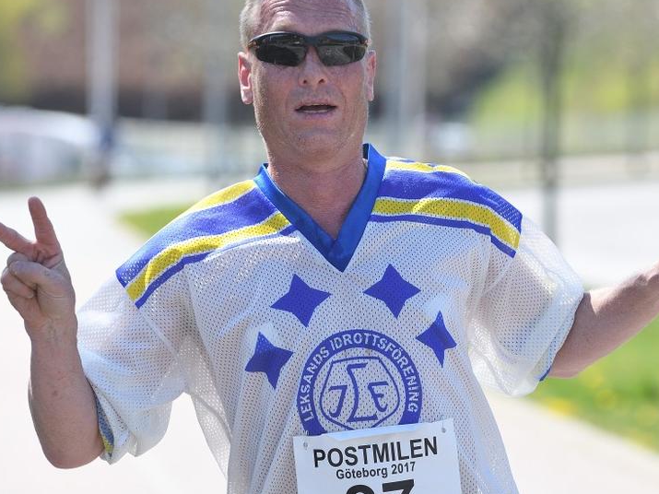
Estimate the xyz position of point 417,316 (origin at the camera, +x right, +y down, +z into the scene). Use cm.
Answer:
(18, 14, 624)

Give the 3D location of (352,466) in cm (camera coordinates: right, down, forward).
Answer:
(5, 44, 621)

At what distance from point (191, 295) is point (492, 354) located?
91 centimetres

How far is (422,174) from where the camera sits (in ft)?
21.9

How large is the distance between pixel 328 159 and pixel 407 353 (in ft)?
1.57

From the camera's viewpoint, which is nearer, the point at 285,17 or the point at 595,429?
the point at 285,17

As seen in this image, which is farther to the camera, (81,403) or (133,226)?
(133,226)

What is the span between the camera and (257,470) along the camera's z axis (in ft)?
20.8

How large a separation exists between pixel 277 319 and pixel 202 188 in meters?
73.4

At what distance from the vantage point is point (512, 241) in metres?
6.72

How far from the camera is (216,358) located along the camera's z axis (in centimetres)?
642

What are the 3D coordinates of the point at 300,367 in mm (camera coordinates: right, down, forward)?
(-57, 238, 6181)

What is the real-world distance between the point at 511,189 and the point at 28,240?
7114 cm

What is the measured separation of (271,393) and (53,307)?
18.7 inches

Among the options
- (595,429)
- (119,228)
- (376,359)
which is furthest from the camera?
(119,228)

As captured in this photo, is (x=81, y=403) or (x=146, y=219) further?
(x=146, y=219)

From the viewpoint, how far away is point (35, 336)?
6.15m

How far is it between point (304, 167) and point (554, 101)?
3661 cm

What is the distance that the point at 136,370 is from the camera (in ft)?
21.4

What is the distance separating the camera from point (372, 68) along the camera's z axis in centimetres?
680

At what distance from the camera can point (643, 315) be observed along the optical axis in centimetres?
665

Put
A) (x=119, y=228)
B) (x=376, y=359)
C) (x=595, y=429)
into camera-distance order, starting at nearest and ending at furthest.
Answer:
(x=376, y=359)
(x=595, y=429)
(x=119, y=228)

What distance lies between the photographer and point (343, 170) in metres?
6.53
